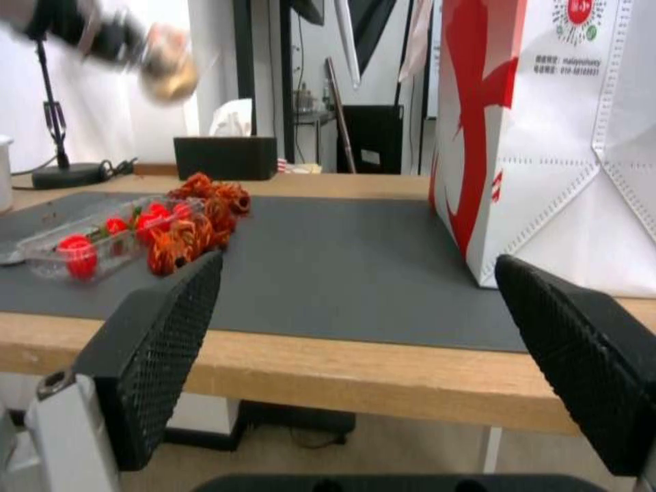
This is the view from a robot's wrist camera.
[INFO] straight-line distance the point at x=450, y=345 to the point at x=113, y=91 (inches): 40
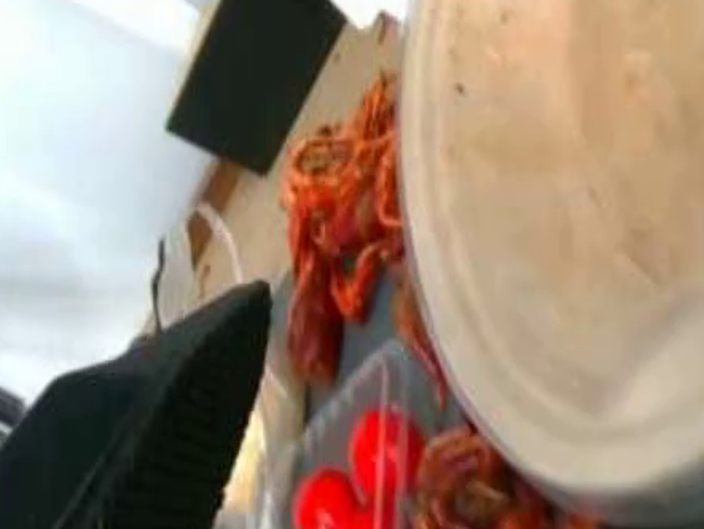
[INFO] straight-line distance the point at x=277, y=418 to the point at x=274, y=235 (inches): 8
